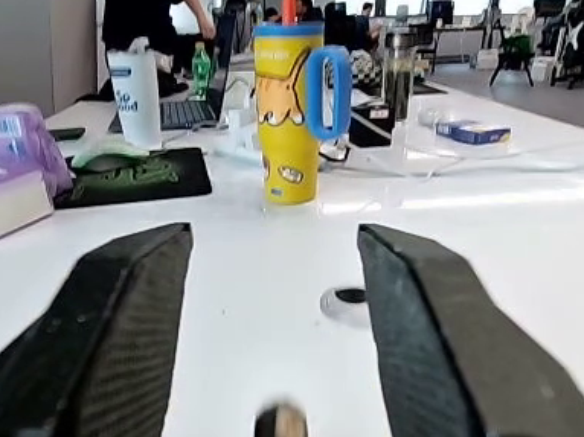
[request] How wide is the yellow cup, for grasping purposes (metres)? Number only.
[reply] 0.111
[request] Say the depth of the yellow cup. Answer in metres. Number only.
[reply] 0.517
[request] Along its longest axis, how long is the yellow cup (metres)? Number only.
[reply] 0.209
